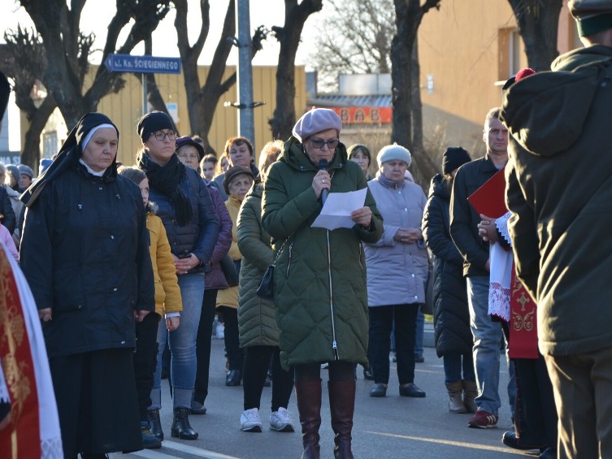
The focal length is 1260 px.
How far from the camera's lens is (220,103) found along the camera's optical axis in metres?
46.2

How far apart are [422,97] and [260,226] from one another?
33.0 meters

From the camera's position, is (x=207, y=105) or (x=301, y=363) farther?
(x=207, y=105)

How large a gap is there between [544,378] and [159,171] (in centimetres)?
285

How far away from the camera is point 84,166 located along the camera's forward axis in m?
6.52

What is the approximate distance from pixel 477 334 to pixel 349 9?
138ft

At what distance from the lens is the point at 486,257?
8.24m

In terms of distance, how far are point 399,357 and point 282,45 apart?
31.4 ft

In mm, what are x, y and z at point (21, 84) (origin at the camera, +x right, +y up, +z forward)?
(-6741, 3428, 29802)

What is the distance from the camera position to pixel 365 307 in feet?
23.6

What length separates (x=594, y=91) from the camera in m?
3.91

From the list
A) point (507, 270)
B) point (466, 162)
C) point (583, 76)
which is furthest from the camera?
point (466, 162)

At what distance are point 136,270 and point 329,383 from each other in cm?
127

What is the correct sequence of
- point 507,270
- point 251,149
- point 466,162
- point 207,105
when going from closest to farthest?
point 507,270, point 466,162, point 251,149, point 207,105

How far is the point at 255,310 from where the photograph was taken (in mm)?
8804

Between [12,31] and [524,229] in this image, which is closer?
[524,229]

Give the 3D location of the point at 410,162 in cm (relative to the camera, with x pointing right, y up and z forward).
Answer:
(88, 57, 1068)

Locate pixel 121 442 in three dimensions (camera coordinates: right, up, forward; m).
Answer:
(-0.92, -1.07, 6.29)

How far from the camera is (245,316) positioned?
881cm

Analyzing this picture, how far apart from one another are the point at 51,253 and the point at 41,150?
47.9 metres

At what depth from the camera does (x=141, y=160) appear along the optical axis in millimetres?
8303

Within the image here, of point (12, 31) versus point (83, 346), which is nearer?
point (83, 346)

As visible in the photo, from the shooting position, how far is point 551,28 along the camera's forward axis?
1573cm
